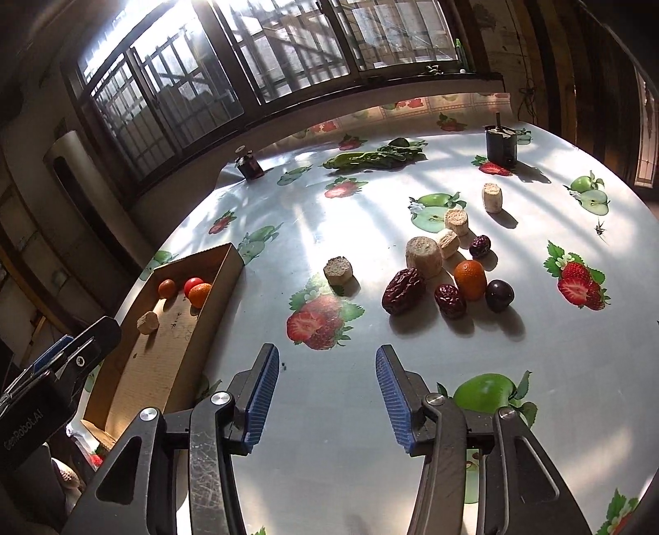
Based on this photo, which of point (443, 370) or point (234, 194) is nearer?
point (443, 370)

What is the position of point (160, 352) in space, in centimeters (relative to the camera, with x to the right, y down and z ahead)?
(-21.6, 8.9, 27.3)

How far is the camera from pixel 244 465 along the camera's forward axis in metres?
0.153

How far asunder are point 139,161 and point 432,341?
233.5 centimetres

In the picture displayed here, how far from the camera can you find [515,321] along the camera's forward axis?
0.516 feet

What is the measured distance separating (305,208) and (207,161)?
4.220ft

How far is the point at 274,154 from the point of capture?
0.665m

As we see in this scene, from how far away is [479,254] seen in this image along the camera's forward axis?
205 millimetres

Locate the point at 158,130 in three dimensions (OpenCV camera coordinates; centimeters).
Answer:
(-122.2, -112.6, 129.5)

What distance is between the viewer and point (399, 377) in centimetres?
9.0

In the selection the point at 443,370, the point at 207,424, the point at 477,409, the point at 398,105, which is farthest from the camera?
the point at 398,105

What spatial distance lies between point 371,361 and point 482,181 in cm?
30.4

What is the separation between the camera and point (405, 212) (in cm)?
29.5

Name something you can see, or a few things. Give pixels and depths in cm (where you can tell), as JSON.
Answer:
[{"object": "dark plum", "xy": [499, 294], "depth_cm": 15.7}, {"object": "shallow cardboard tray", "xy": [214, 268]}, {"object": "fruit-printed cloth", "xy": [313, 317], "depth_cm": 23.5}]

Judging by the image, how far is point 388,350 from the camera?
0.359 ft

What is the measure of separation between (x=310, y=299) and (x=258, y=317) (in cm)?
6.0

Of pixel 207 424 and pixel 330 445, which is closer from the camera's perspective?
pixel 207 424

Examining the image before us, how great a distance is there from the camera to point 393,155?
0.390 meters
